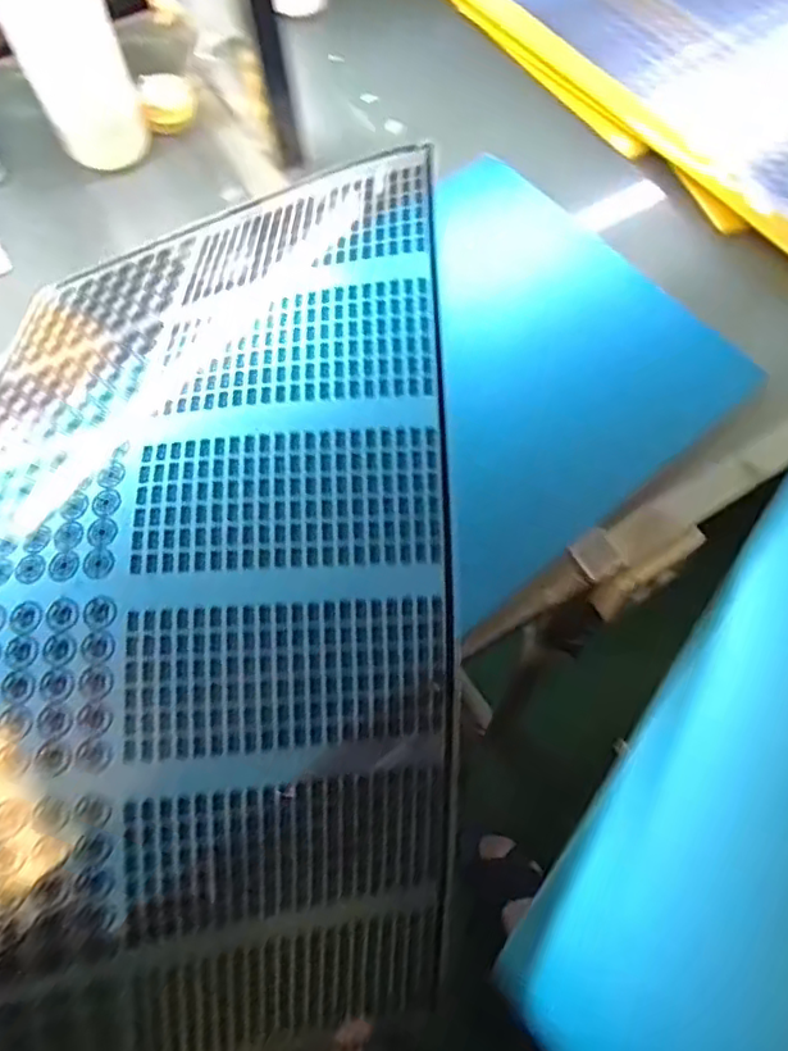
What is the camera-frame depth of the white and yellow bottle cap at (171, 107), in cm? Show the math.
Edge pixels: (167, 73), (167, 135)
True size parallel to the image plane ≈ 5.9 cm
Size in pixels = 135 - 73 = 62 px
Focal length ≈ 720 px
Distance = focal length × true size / size in pixels = 720 × 5.9 / 62 = 68.5 cm
